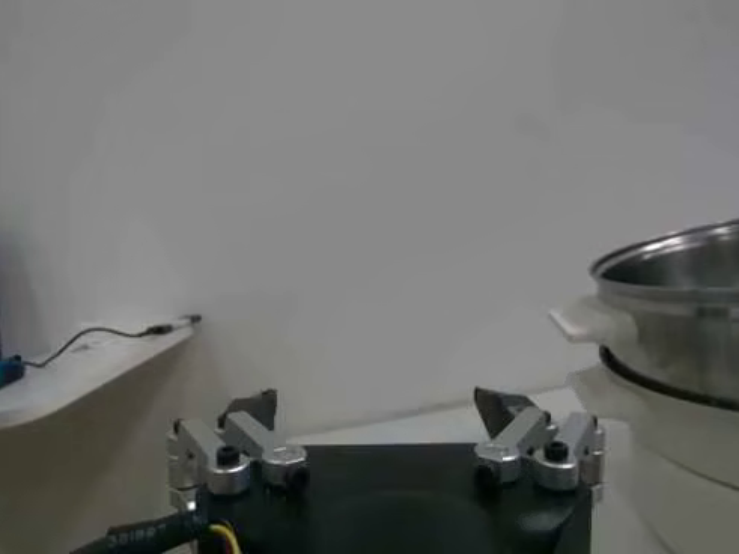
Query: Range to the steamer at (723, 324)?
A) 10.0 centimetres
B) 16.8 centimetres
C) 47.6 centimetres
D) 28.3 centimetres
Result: D
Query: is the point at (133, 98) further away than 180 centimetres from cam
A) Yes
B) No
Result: B
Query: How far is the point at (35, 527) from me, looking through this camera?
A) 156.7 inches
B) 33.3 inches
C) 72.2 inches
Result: B
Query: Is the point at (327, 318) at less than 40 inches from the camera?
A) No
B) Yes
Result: B
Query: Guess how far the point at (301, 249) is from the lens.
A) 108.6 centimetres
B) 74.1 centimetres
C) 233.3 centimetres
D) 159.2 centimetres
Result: B
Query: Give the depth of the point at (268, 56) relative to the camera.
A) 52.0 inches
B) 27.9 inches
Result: B
